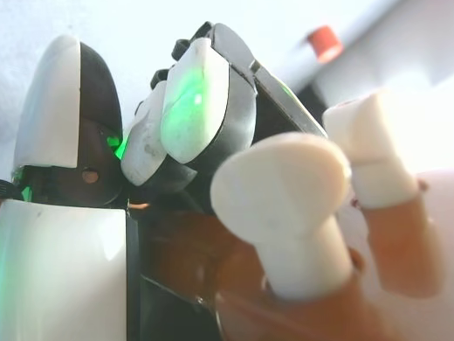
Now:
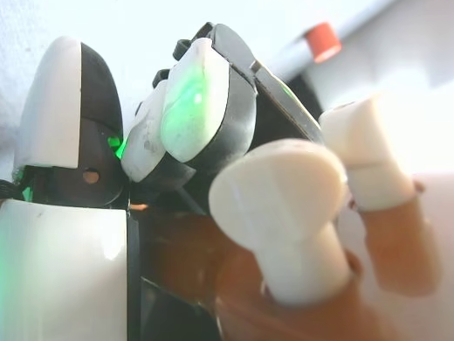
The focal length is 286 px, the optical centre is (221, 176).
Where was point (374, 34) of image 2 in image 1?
[376, 40]
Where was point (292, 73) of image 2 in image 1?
[301, 82]
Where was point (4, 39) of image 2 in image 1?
[48, 13]
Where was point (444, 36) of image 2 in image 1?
[442, 36]
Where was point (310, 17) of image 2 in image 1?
[311, 19]
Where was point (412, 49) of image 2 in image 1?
[412, 51]
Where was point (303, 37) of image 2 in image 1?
[306, 40]
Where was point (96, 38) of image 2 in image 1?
[121, 20]
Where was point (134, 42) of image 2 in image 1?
[153, 28]
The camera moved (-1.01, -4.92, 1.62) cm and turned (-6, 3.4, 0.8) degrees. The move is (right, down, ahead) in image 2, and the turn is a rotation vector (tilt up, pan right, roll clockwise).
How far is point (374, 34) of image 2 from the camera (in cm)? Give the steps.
In image 1: (376, 40)
Lens distortion: small
Corrected for the turn = (376, 40) rotated by (6, -3.4, -0.8) degrees = (361, 4)
Parallax in y = 4 - 34 = -30 px
Pixels from centre = 4 - 176 = -172 px
Depth = (focal length * move down - pixels from centre * move ahead) / parallax = (286 * (-4.92) - (-172) * 1.62) / (-30) = (-1407.12 - (-278.64)) / (-30) = -1128.48 / (-30) = 37.6 cm
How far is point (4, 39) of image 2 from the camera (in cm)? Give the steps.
In image 1: (48, 13)
Lens distortion: small
Corrected for the turn = (48, 13) rotated by (6, -3.4, -0.8) degrees = (8, -34)
Parallax in y = -34 - 39 = -73 px
Pixels from centre = -34 - 176 = -210 px
Depth = (focal length * move down - pixels from centre * move ahead) / parallax = (286 * (-4.92) - (-210) * 1.62) / (-73) = (-1407.12 - (-340.2)) / (-73) = -1066.92 / (-73) = 14.6 cm
